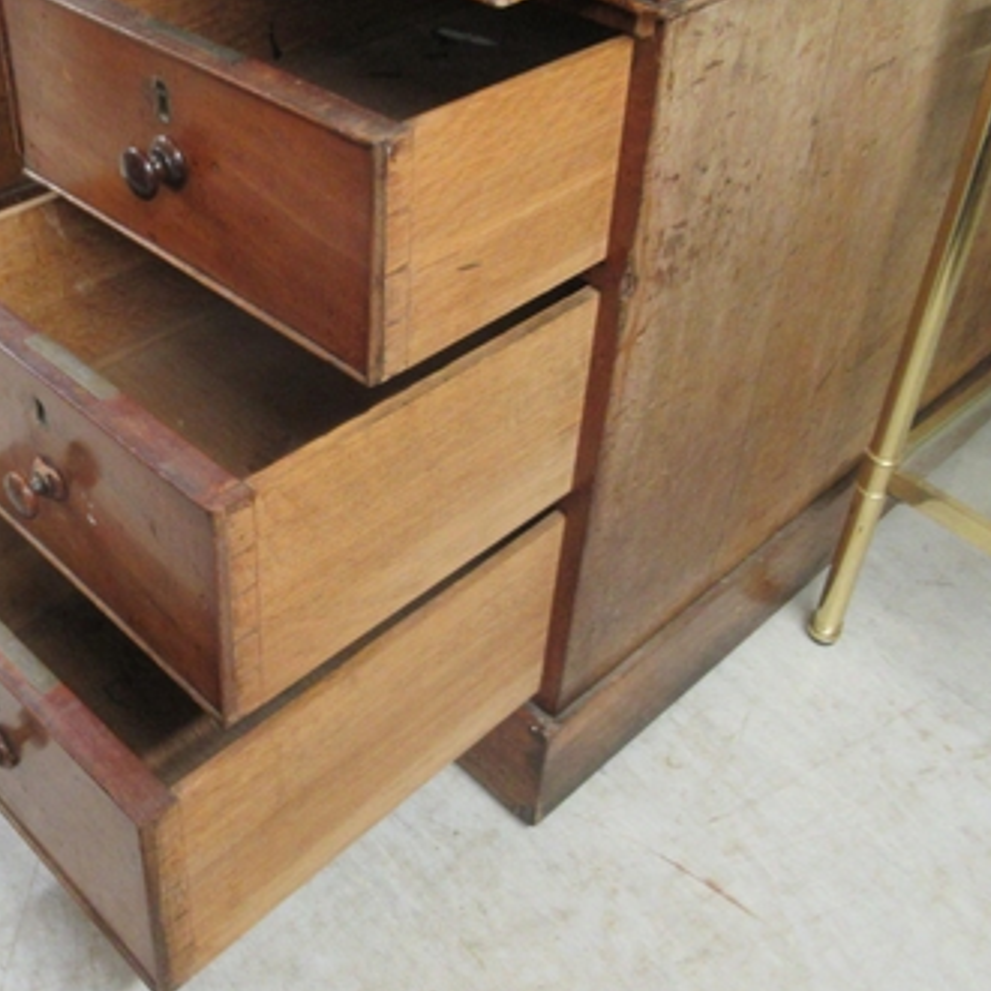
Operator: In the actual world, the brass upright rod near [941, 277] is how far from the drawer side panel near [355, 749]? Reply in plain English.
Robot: The 3D distance between the brass upright rod near [941, 277] and the drawer side panel near [355, 749] comes to 0.58 meters.
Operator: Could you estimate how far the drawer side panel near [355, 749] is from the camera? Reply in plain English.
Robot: Relative to the camera, the drawer side panel near [355, 749] sits at a depth of 1.37 meters.
